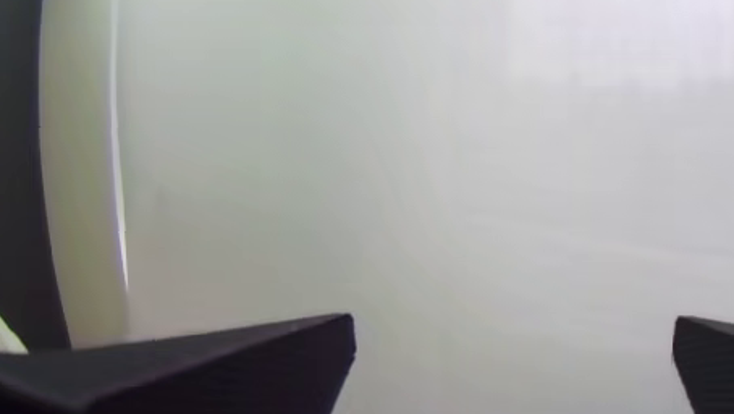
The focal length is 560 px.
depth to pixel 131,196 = 84.1 cm.
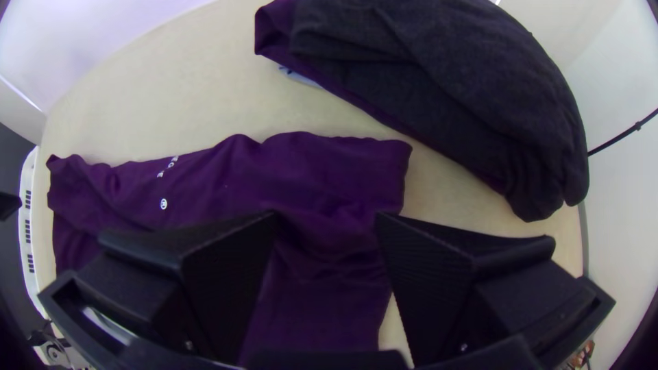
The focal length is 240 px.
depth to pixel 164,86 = 26.7 cm.
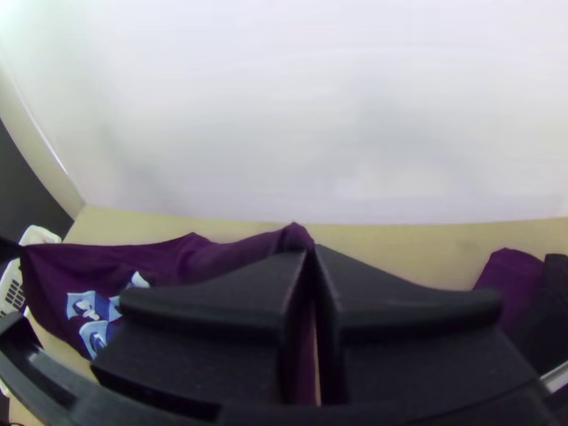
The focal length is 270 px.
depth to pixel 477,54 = 24.8 cm.
